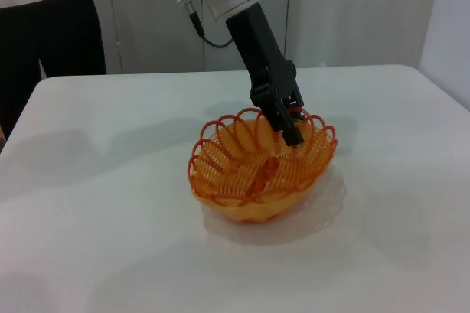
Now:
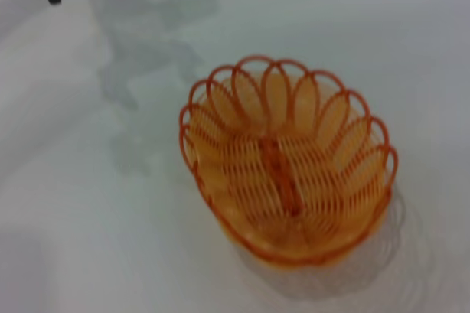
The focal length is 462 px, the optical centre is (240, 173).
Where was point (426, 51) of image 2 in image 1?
[458, 221]
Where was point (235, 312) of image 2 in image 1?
out of view
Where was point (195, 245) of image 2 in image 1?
out of view
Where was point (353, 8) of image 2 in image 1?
[383, 169]
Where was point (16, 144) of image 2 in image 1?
[29, 265]
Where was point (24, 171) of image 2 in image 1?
[30, 296]
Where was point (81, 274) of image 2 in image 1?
out of view
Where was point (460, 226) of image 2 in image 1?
out of view
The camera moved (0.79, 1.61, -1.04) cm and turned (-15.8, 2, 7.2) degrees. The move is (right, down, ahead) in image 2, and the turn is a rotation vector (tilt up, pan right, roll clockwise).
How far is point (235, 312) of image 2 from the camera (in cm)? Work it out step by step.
Same point in image 1: out of view, so can't triangulate
Depth by eye ≈ 29.8 cm
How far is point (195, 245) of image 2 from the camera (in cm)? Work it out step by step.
Same point in image 1: out of view, so can't triangulate
Depth by eye ≈ 33.2 cm
